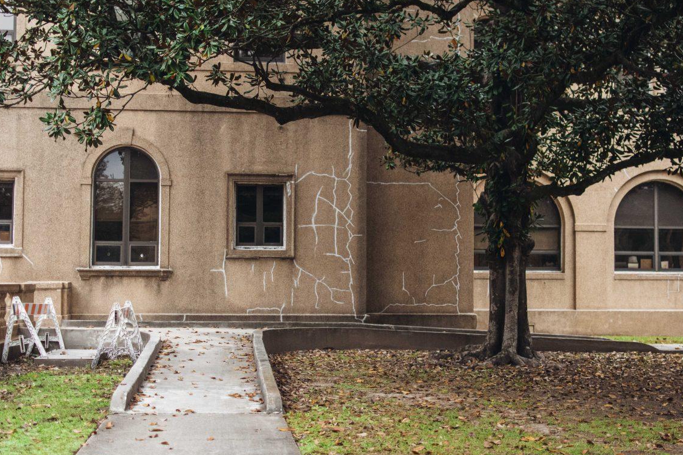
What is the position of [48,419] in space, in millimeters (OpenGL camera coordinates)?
(-2957, -1941, -7778)

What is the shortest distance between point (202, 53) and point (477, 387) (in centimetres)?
587

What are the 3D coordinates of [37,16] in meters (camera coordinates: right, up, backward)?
(-4.20, 2.92, -10.62)

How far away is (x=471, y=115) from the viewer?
12.5 meters

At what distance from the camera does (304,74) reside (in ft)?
44.0

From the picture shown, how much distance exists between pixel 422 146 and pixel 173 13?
4612 mm

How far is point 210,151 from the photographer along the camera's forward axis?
16606 millimetres

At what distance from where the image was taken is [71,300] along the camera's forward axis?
16.2 m

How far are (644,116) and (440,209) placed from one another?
638 centimetres

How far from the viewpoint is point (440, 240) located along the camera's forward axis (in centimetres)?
1783

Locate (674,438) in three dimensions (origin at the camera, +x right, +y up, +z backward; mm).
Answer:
(3343, -2125, -7705)

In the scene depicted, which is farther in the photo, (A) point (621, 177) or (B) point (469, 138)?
(A) point (621, 177)

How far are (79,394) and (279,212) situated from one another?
316 inches

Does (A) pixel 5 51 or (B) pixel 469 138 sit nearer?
(A) pixel 5 51

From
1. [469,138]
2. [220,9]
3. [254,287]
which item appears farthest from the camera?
[254,287]

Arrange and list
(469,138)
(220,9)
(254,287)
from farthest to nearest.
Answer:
(254,287) > (469,138) > (220,9)

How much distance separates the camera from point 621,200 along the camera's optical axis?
19.6 m

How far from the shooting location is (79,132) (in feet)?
33.7

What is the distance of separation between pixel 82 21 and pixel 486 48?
630 cm

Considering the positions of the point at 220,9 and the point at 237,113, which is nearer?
the point at 220,9

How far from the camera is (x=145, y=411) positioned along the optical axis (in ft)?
26.1

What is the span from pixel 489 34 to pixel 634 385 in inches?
248

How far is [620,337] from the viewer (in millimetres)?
18562
